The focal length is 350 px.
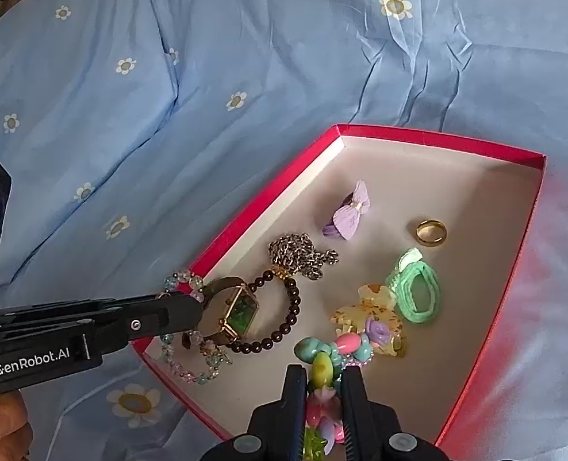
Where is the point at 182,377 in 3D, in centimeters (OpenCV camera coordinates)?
(-7.1, 9.7, 21.9)

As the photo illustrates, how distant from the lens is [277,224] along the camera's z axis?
315 mm

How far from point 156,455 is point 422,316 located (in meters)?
0.19

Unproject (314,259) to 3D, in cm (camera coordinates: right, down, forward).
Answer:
(2.3, 2.2, 26.4)

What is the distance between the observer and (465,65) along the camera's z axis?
0.39m

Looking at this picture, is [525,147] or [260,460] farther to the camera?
[525,147]

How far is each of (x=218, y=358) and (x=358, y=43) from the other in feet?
1.55

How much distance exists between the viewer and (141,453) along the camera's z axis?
178mm

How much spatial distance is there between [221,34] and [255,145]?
347 mm

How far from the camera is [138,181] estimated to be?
0.58 meters

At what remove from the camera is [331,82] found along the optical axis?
50.8 centimetres

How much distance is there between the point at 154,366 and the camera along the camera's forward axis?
221mm

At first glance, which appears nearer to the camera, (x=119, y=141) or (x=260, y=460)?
(x=260, y=460)

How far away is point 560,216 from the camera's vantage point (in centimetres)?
20.7

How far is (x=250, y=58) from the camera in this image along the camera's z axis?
61.3 centimetres

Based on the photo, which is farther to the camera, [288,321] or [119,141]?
[119,141]

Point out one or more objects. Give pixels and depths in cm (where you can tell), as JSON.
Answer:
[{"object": "red tray", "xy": [465, 273], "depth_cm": 20.6}, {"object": "clear blue bead bracelet", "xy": [192, 370]}, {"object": "pastel bead bracelet", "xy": [341, 347]}]

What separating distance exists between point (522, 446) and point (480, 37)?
18.83 inches
